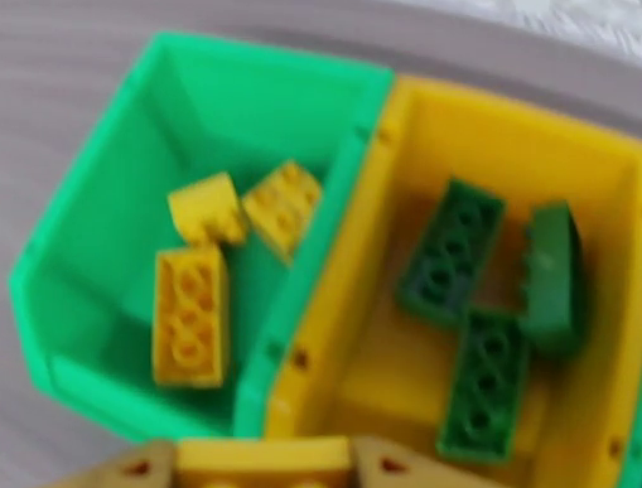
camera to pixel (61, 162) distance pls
Somewhere near 30.9 centimeters.
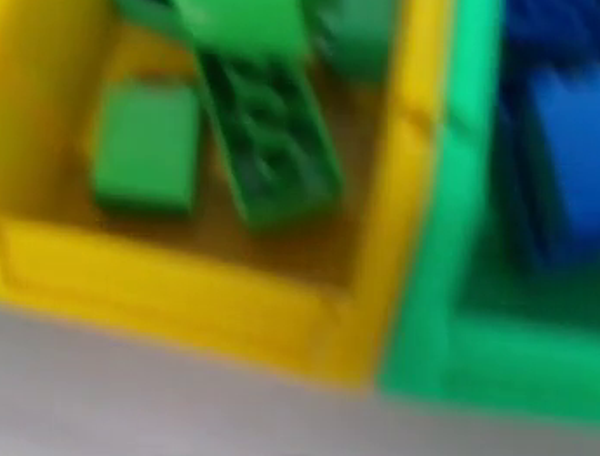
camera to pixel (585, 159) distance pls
Somewhere near 18.0 centimeters.
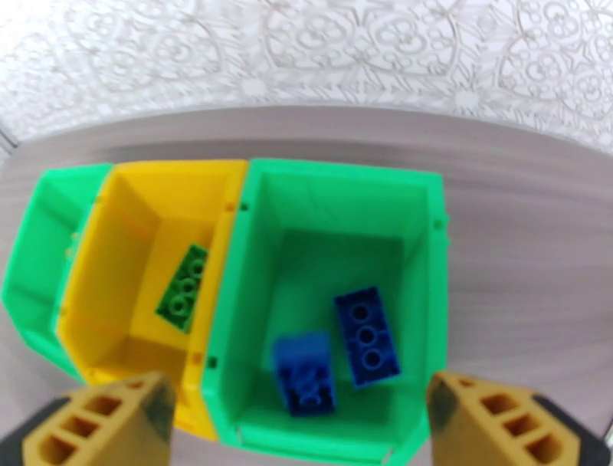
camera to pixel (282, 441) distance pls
Somewhere near 16.0 centimeters.
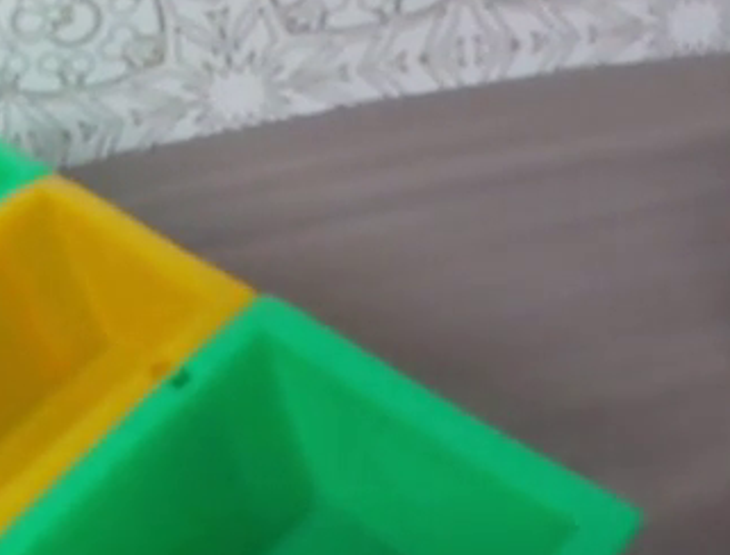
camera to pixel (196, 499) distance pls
Somewhere near 25.5 centimeters.
